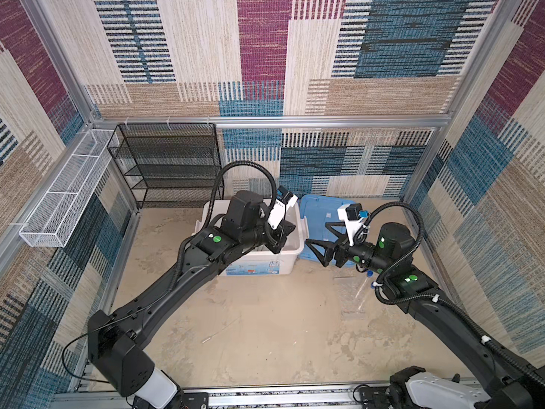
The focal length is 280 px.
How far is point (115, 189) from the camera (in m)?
1.136
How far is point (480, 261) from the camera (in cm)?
86.7
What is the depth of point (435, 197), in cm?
108.8
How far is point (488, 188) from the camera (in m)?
0.831
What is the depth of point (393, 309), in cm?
91.9
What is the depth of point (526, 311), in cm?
71.5
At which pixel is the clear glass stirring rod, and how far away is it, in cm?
(209, 338), 86.1 cm
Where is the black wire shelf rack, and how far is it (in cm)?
(160, 163), 111.7 cm
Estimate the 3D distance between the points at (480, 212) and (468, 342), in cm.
56.9
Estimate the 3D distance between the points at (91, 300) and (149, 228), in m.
0.329
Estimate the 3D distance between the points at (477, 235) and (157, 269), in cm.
106.2
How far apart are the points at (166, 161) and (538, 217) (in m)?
1.148
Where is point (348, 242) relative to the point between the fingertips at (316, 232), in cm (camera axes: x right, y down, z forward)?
5.6, 2.3, -8.6
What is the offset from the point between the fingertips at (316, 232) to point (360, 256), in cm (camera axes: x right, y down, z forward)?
8.2, 5.5, -9.0
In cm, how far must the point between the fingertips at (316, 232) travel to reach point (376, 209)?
16.9
